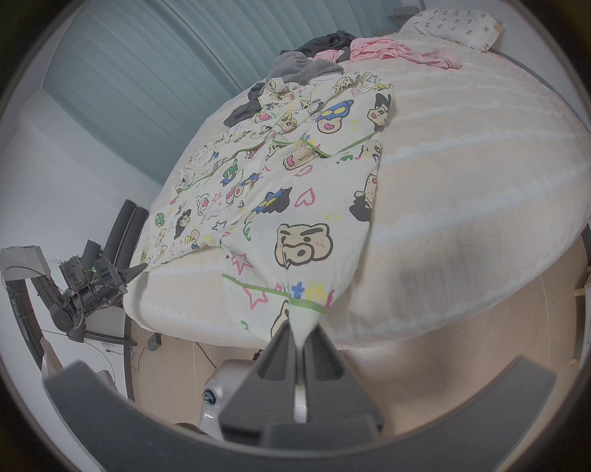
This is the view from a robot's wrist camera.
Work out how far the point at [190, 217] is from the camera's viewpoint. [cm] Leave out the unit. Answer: 27.4
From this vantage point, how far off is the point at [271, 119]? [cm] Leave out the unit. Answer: 30.0
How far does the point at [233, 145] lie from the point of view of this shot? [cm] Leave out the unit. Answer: 31.7
